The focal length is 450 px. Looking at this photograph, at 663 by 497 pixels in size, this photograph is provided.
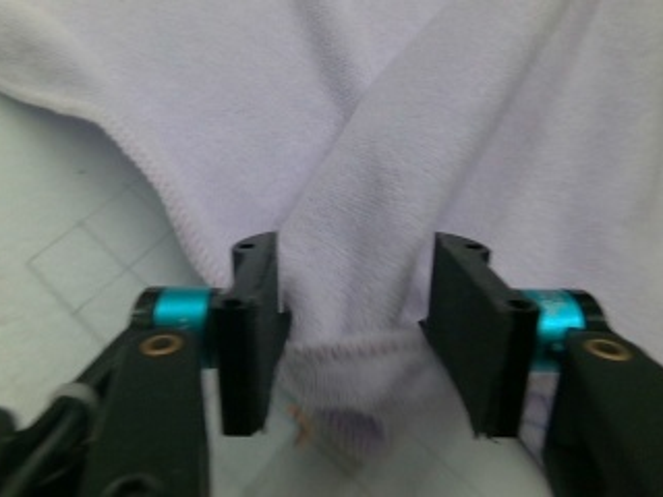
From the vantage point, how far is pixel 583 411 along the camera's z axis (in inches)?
2.53

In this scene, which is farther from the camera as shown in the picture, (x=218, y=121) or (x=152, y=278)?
(x=218, y=121)

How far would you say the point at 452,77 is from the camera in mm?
169

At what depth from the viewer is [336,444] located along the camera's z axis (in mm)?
125

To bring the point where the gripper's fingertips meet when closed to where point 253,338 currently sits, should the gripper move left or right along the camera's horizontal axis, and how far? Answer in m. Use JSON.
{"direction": "left", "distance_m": 0.018}

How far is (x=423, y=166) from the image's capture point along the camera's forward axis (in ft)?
0.475

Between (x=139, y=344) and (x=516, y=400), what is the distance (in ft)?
0.199

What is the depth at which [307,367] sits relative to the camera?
0.352ft

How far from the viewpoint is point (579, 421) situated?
65mm

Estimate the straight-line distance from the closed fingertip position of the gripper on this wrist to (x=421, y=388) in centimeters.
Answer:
3.3

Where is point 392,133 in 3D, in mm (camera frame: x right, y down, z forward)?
(20, -38, 151)

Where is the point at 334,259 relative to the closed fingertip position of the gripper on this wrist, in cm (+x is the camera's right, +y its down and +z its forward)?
(-0.4, -0.4, 1.6)

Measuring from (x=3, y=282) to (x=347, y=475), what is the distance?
0.382ft

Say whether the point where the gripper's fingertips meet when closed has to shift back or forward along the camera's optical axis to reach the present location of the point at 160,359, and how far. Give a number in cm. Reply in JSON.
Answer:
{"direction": "back", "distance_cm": 4.8}

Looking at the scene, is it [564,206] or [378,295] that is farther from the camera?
[564,206]

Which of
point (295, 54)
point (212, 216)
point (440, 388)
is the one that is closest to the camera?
point (440, 388)

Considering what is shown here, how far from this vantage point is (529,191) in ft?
0.550

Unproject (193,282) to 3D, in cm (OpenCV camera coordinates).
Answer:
(-4.2, 1.0, 13.4)

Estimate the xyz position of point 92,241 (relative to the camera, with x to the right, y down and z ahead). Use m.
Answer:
(-0.077, -0.002, 0.142)

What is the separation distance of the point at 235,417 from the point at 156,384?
21 millimetres

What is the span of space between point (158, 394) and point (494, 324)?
0.053 m

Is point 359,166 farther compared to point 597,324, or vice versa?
point 359,166

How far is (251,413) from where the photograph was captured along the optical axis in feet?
0.252

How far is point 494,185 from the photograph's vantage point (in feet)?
0.543

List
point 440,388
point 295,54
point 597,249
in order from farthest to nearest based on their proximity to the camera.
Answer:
point 295,54 > point 597,249 > point 440,388

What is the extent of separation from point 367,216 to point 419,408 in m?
0.056

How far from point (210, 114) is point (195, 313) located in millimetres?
106
